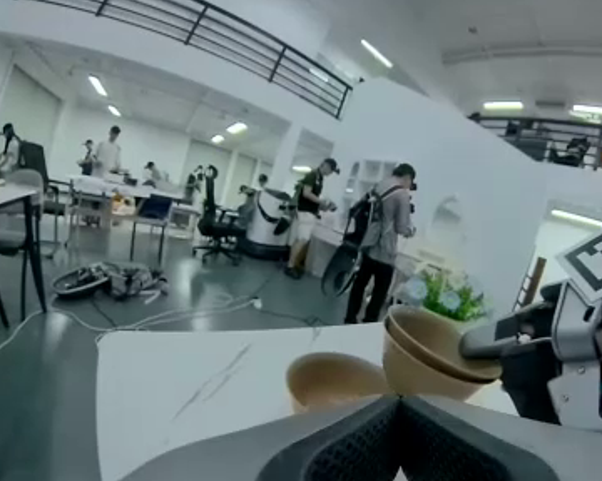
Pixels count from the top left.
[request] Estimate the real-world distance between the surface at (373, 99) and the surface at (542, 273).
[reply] 385cm
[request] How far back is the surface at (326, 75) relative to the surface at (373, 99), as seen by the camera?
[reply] 68cm
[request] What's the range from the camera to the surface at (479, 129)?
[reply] 240cm
